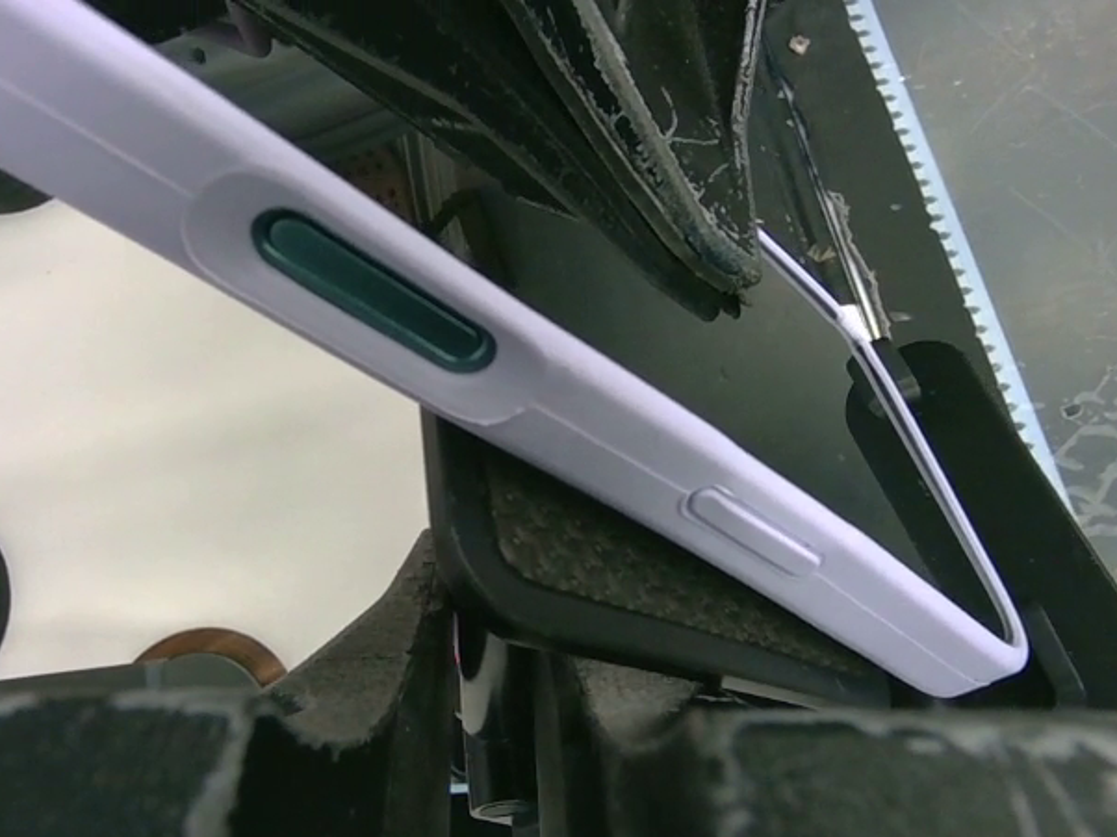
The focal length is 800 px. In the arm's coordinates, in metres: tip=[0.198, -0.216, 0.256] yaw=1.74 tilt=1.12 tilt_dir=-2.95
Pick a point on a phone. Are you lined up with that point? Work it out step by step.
Phone: at (23, 75)
Where the gripper would land if lowered vertically: (497, 547)
Gap right in the picture ≈ -0.028 m
Gap up in the picture ≈ 0.025 m
Picture right, in the arm's axes = (cos(yaw), sin(yaw)) = (cos(1.74), sin(1.74)) = (-0.168, 0.986)
Picture up, in the arm's axes = (-sin(yaw), cos(yaw)) = (-0.986, -0.168)
Move = gap right · picture right + gap up · picture up = -0.028 · (-0.168, 0.986) + 0.025 · (-0.986, -0.168) = (-0.020, -0.032) m
Goal = tip + move = (0.198, -0.216) + (-0.020, -0.032) = (0.178, -0.248) m
Length of the move = √((-0.020)² + (-0.032)²) = 0.038 m
Lined up (within 0.02 m)? 0.038 ≥ 0.02, so no
